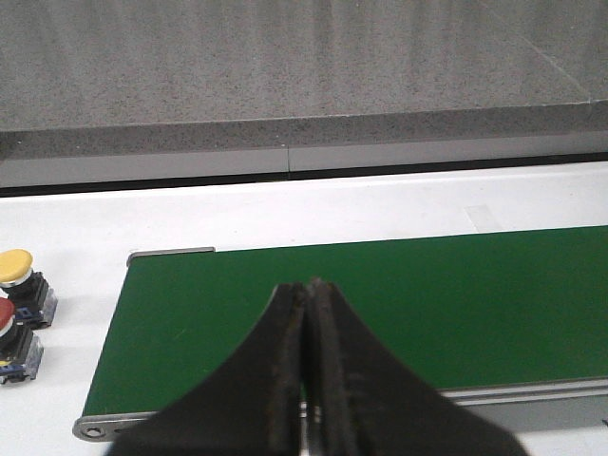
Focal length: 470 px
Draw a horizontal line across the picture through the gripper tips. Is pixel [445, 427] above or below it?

Pixel [445, 427] appears below the gripper tips in the picture.

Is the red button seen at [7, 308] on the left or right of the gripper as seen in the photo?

Looks like left.

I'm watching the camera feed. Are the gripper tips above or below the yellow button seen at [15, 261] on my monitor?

In the photo, the gripper tips are below the yellow button seen at [15, 261].

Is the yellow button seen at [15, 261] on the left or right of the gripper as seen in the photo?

Looks like left.

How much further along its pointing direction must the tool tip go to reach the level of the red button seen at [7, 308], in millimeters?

234 millimeters or so.

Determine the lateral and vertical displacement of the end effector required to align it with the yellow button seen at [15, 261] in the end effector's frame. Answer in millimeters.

You'd move 252 millimeters left and 119 millimeters down.

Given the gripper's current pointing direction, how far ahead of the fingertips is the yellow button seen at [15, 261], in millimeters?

282 millimeters in the pointing direction.

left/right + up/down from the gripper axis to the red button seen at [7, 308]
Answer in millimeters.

The gripper should go 236 millimeters left and 136 millimeters down.

